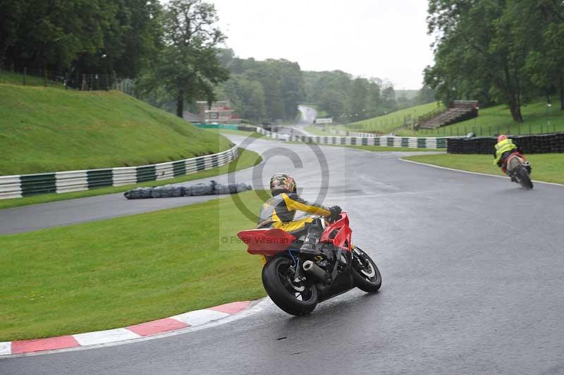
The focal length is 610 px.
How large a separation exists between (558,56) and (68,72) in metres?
45.6

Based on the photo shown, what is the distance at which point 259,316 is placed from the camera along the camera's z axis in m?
7.12

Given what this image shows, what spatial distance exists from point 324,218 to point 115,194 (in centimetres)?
2057

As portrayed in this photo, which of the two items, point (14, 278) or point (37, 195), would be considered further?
point (37, 195)

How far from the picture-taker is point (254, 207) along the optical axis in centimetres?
1877

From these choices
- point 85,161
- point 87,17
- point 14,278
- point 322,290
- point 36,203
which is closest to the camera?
point 322,290

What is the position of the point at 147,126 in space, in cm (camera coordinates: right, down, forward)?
(-1074, -488, 4884)

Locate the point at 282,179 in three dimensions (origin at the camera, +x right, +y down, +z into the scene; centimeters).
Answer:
(0, -10, 767)

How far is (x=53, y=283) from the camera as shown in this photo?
999 centimetres

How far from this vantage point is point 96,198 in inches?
989

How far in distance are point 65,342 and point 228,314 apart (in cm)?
184

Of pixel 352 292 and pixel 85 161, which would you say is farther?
pixel 85 161

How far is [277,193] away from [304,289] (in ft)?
4.14

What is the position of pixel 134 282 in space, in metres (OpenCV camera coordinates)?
(-2.36, 1.51, 9.75)

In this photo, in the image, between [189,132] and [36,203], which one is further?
[189,132]

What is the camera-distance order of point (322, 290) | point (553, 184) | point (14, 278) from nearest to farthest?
1. point (322, 290)
2. point (14, 278)
3. point (553, 184)

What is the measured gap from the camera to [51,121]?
125ft

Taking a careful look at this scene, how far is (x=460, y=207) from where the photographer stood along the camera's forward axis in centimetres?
1538

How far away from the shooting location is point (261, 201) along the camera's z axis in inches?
799

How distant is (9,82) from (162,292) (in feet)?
134

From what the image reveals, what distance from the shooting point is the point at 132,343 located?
246 inches

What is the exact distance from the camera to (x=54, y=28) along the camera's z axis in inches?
1844

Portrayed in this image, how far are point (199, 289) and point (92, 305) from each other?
148 cm
